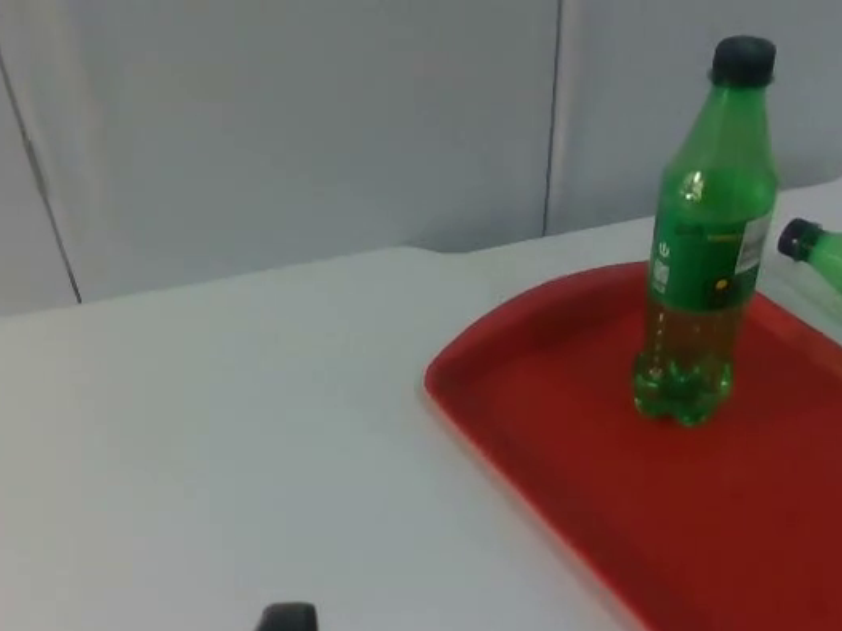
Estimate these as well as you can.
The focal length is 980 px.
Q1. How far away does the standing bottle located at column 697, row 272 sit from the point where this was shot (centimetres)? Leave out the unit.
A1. 55.0

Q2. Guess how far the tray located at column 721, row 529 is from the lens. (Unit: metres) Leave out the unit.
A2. 0.566

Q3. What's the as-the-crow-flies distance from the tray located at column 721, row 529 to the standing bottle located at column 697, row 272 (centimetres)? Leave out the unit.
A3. 14.8

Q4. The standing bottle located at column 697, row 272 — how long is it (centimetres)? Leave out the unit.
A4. 23.6

